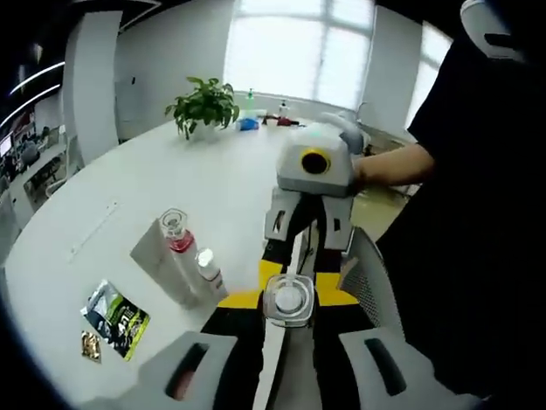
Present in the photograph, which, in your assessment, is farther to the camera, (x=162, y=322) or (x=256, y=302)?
(x=162, y=322)

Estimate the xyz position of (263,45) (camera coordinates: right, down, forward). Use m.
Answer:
(-0.140, -1.962, 1.655)

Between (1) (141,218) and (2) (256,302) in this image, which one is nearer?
(2) (256,302)

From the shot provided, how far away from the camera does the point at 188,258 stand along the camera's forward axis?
0.248 metres

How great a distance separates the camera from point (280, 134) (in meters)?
1.122

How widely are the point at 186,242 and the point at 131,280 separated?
0.696 ft

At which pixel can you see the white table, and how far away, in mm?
(127, 186), 528 mm

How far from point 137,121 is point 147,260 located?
11.523ft

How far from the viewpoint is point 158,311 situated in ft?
0.828

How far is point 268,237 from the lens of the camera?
0.570 feet

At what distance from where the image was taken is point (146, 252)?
0.168 meters

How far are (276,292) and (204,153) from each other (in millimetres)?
804

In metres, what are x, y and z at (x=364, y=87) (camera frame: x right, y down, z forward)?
(1.095, -1.417, 1.701)

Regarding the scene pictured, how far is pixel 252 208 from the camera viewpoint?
1.690 feet

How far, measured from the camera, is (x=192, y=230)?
425mm

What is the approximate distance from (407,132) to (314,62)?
150.3cm

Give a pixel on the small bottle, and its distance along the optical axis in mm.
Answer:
[174, 235], 226 mm

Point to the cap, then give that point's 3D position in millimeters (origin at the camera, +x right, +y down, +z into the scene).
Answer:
(288, 301), at (8, 53, 92)

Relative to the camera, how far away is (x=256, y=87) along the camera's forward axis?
6.609 ft

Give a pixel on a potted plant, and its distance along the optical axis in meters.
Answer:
(204,104), 0.747 meters

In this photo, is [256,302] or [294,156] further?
[294,156]
